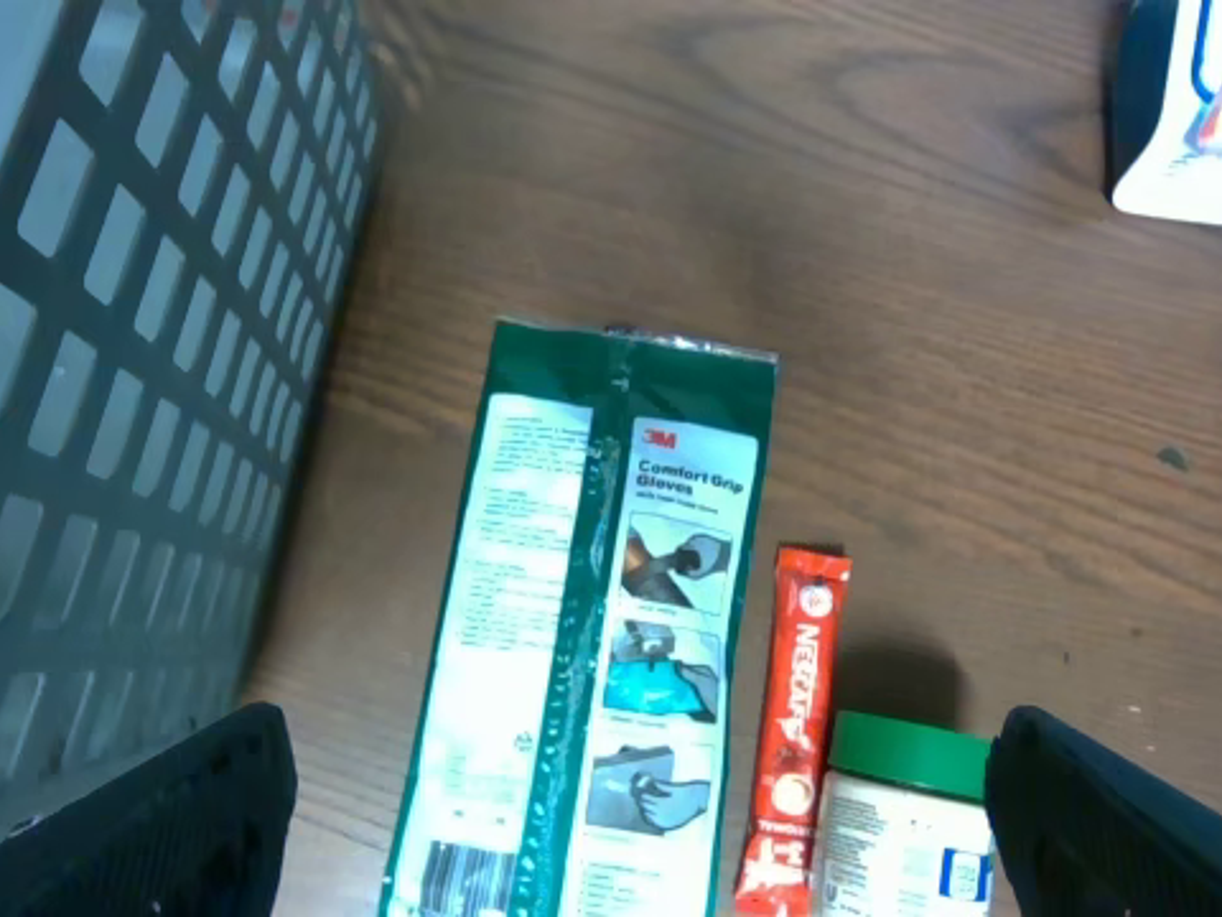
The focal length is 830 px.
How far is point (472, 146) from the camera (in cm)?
43.3
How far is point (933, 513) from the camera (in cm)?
39.8
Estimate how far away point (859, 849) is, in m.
0.305
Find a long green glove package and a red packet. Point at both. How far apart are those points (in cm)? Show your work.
Long green glove package: at (558, 824), depth ≈ 33.9 cm
Red packet: at (813, 571), depth ≈ 38.1 cm
Offset across the image ≈ 15.0 cm
Depth offset = 38.1 - 33.9 = 4.2 cm
Total distance = √(offset across the image² + depth offset²) = √(15.0² + 4.2²) = 15.6 cm
